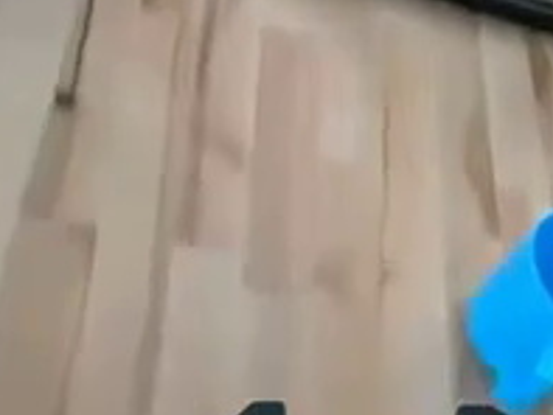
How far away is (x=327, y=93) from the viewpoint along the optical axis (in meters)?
0.650

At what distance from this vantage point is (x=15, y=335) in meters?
0.479

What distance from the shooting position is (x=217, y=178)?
22.80 inches

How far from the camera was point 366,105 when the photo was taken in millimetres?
656

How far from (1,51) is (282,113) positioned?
266 mm

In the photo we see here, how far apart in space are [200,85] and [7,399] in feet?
0.834

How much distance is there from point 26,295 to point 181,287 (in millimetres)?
87

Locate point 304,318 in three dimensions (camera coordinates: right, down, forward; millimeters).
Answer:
(17, 67, 542)

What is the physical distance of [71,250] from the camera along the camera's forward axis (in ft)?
1.694

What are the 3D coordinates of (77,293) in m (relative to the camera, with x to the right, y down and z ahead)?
(-0.110, 0.048, 0.504)

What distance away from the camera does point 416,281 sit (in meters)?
0.584

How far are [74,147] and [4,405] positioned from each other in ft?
0.559

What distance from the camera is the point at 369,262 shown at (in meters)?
0.580

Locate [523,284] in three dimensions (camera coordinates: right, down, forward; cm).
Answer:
(13.9, 4.4, 50.8)

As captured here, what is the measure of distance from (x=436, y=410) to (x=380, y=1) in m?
0.340

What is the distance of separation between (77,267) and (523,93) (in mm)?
391

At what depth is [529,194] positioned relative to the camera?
0.661 meters

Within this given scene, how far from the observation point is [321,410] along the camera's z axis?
0.511m
